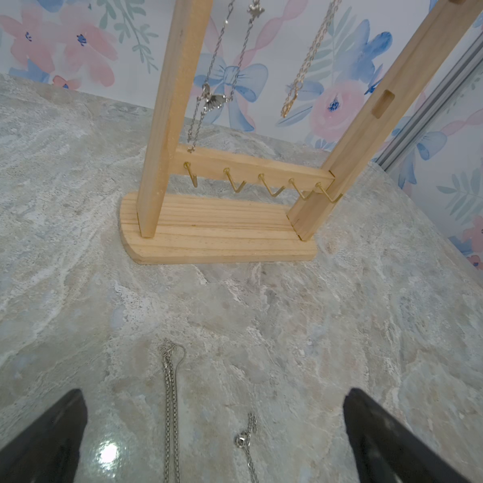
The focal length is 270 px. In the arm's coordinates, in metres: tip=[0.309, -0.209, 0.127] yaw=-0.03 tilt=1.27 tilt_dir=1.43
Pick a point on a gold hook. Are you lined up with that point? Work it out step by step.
Gold hook: pixel (261, 176)
Spot straight below the gripper: (155, 459)
Gap right in the picture ≈ 0.057 m
Gap up in the picture ≈ 0.207 m
Picture right, in the arm's axes = (cos(yaw), sin(yaw)) = (cos(-0.03), sin(-0.03)) = (1.000, -0.030)
Picture up, in the arm's axes = (-sin(yaw), cos(yaw)) = (0.030, 1.000)
Move = gap right × picture right + gap up × picture up = 0.057 × (1.000, -0.030) + 0.207 × (0.030, 1.000) = (0.063, 0.205) m
Target = tip + move = (0.309, -0.209) + (0.063, 0.205) = (0.372, -0.004) m
Distance to move = √(0.063² + 0.205²) = 0.214 m
Lined up (within 0.02 m)? 0.214 ≥ 0.02, so no
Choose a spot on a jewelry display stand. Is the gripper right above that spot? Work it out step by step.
Jewelry display stand: pixel (175, 228)
Spot straight below the gripper: (155, 459)
Gap right in the picture ≈ -0.012 m (as if seen from straight overhead; perspective puts the point's pixel right of the landing spot)
Gap up in the picture ≈ 0.184 m
Picture right, in the arm's axes = (cos(yaw), sin(yaw)) = (cos(-0.03), sin(-0.03)) = (1.000, -0.030)
Picture up, in the arm's axes = (-sin(yaw), cos(yaw)) = (0.030, 1.000)
Move = gap right × picture right + gap up × picture up = -0.012 × (1.000, -0.030) + 0.184 × (0.030, 1.000) = (-0.006, 0.184) m
Target = tip + move = (0.309, -0.209) + (-0.006, 0.184) = (0.303, -0.025) m
Distance to move = √((-0.006)² + 0.184²) = 0.184 m
Lined up (within 0.02 m)? 0.184 ≥ 0.02, so no
